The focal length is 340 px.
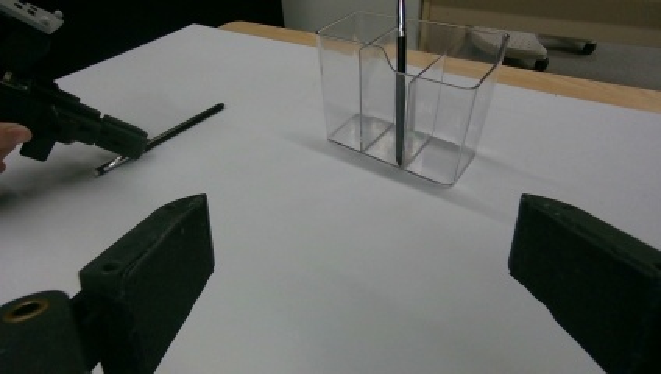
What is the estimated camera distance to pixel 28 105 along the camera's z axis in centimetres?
25.4

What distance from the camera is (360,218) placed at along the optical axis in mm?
251

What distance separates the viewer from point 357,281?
213 millimetres

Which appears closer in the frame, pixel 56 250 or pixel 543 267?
pixel 543 267

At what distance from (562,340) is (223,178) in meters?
0.262

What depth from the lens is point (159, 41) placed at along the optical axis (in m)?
0.572

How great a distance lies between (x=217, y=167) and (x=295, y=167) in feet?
0.238

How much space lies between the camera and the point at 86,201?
28.7cm

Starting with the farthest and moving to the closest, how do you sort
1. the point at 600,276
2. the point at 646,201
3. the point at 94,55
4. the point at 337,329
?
1. the point at 94,55
2. the point at 646,201
3. the point at 337,329
4. the point at 600,276

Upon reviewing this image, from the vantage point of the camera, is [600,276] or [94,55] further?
[94,55]

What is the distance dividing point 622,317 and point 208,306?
200 millimetres

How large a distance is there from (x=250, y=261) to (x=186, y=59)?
1.309 ft

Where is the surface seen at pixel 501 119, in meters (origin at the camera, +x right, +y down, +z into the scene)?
(0.169, -0.068, 0.331)

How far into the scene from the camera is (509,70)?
0.437 metres

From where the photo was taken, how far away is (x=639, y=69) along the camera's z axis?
1574 millimetres

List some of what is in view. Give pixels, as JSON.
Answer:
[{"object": "clear plastic divided holder", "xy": [437, 100]}]

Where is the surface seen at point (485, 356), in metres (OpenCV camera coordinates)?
(0.082, 0.088, 0.176)

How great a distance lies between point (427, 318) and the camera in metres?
0.192
